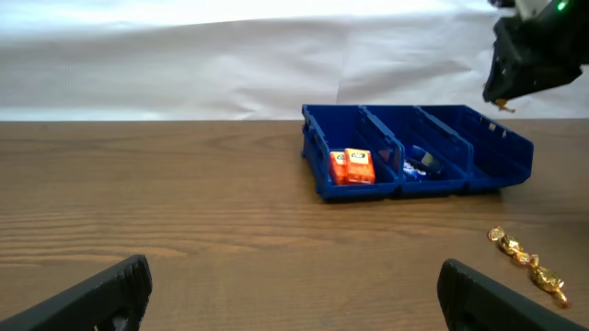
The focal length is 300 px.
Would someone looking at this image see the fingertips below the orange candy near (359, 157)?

Yes.

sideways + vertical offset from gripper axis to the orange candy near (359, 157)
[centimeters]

Right by 7.7 cm; down by 9.7 cm.

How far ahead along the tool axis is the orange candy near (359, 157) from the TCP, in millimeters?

303 mm.

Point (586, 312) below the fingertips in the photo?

Yes.

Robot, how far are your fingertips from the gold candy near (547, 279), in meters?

0.336 m.

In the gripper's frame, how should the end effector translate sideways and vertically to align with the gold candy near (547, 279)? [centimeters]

Right by 24.9 cm; down by 15.9 cm.

